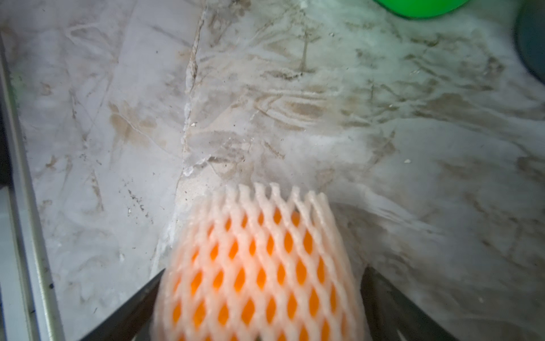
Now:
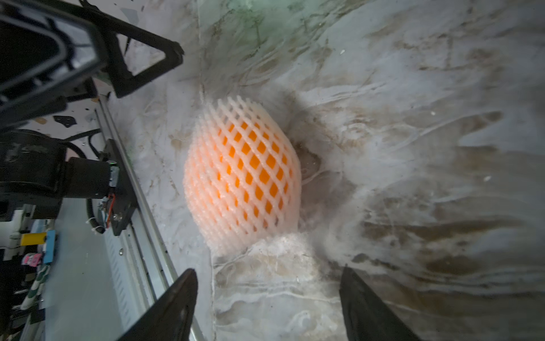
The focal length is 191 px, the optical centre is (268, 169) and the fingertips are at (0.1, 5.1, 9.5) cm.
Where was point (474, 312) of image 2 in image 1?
out of view
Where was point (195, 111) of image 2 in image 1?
[170, 97]
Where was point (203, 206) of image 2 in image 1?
out of view
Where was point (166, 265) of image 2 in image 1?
[46, 311]
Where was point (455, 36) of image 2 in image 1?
[524, 228]
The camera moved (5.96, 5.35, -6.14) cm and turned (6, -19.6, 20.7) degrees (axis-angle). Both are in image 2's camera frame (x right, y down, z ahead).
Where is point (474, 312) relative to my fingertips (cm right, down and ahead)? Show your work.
Same point in image 1: out of view, so can't triangulate
Depth by eye ≈ 9.1 cm
Right of the camera ≈ 9.8 cm
Down from the camera ≈ 6.4 cm
Offset = (right, down, depth) - fingertips = (9.8, 6.4, 9.1) - (0.1, 5.1, 9.5) = (9.7, 1.3, -0.4) cm
Is that point where the fingertips would close? no
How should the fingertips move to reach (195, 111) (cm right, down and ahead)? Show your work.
Same point in image 1: (170, 97)
Lens distortion: small
Corrected for the turn = (170, 97) rotated by (-6, 19.6, -20.7) degrees = (230, 148)
Parallax in y = 148 - 111 = 37 px
Pixels from centre = 148 - 169 = -21 px
Depth = (focal length × move down - pixels from centre × move ahead) / parallax = (191 × 5.35 - (-21) × (-6.14)) / 37 = (1021.85 - 128.94) / 37 = 892.91 / 37 = 24.1 cm
Right of the camera ≈ -9.2 cm
Down from the camera ≈ -6.8 cm
Offset = (right, down, depth) - fingertips = (-9.2, -6.8, 24.1) - (0.1, 5.1, 9.5) = (-9.3, -11.9, 14.6) cm
Is that point where the fingertips would close? no
